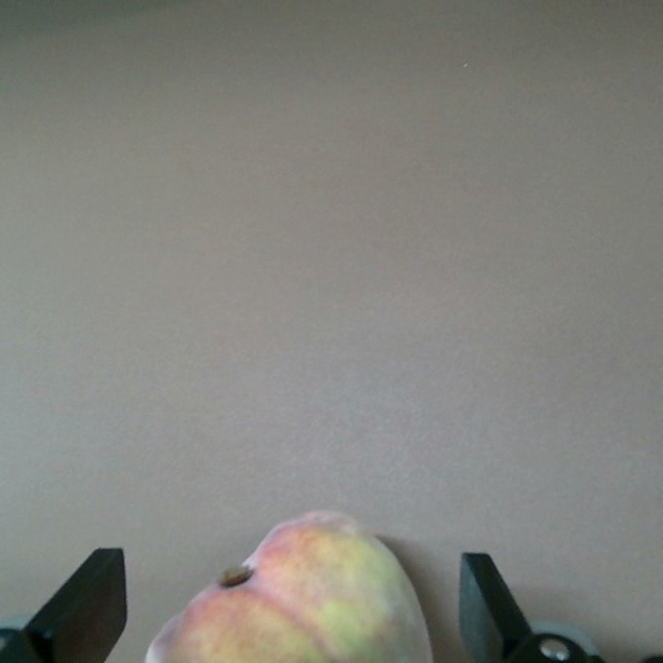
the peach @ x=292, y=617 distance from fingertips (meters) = 0.03
